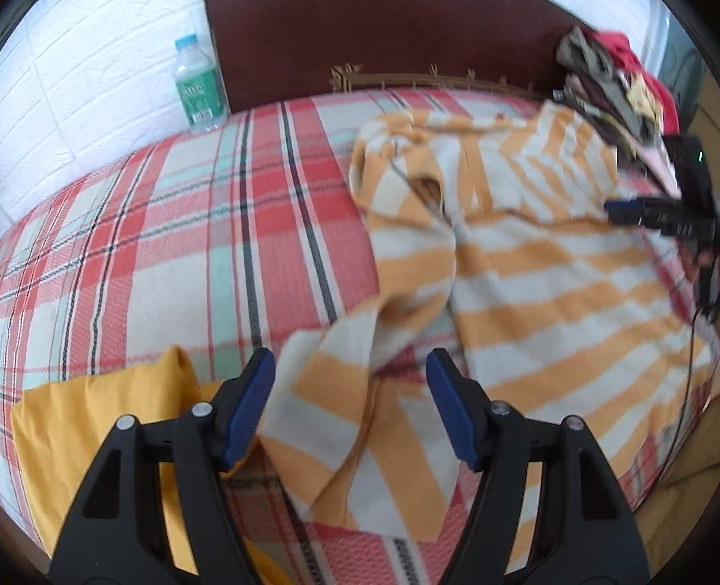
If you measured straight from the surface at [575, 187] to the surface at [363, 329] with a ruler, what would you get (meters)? 0.310
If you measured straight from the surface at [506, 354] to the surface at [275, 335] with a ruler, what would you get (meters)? 0.145
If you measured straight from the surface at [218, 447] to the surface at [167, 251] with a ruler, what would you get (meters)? 0.198
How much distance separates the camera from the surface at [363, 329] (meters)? 0.132
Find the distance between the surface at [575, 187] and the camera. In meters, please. 0.243
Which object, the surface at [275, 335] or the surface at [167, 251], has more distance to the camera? surface at [167, 251]
